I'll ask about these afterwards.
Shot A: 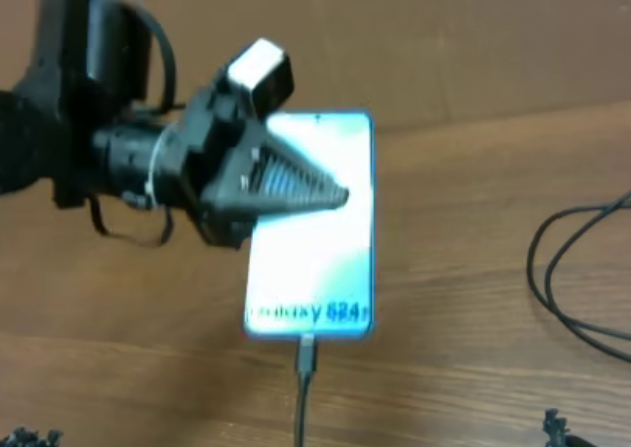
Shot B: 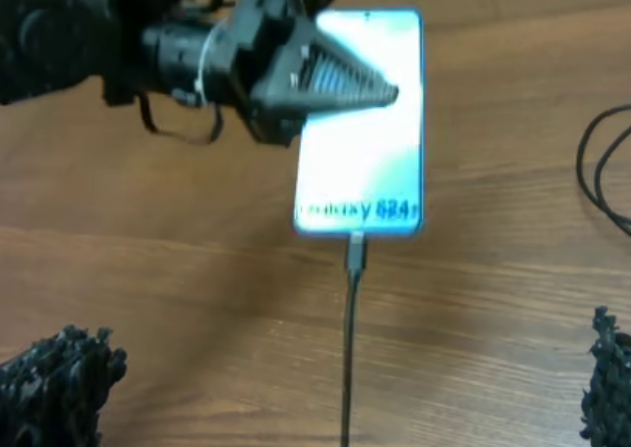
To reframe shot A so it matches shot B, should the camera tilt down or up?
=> down
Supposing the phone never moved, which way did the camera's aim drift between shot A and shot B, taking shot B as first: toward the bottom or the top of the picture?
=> the top
